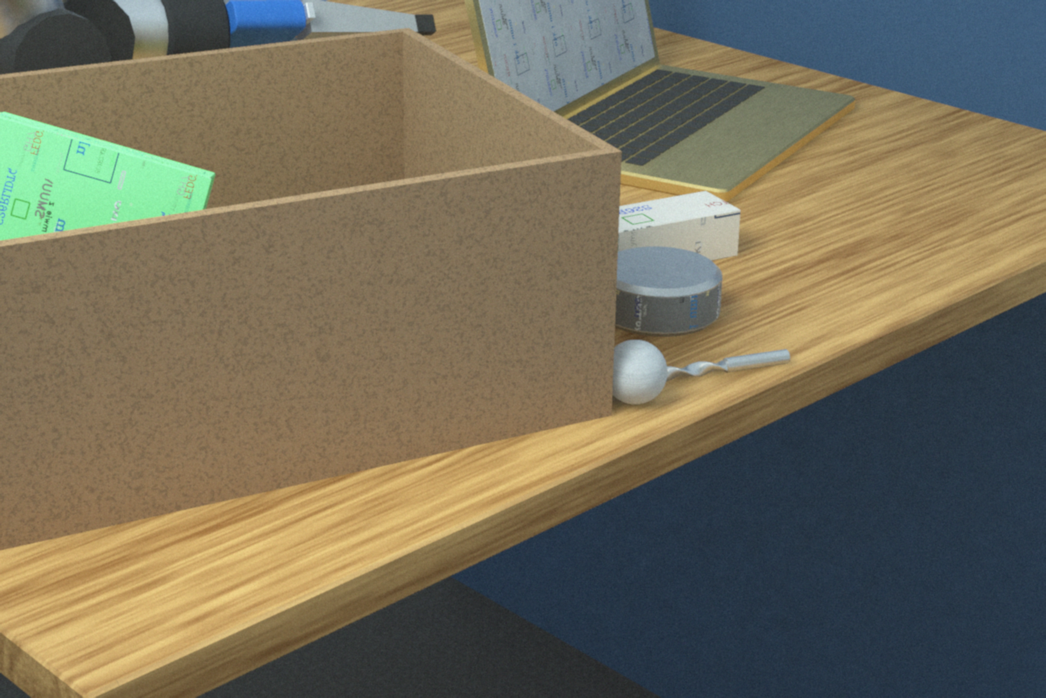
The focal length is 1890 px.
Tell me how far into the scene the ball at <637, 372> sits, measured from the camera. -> ~3.8ft
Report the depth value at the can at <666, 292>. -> ~4.1ft
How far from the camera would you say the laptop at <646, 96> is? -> ~5.7ft
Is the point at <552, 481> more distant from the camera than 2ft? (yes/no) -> yes
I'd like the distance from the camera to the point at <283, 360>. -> ~3.4ft
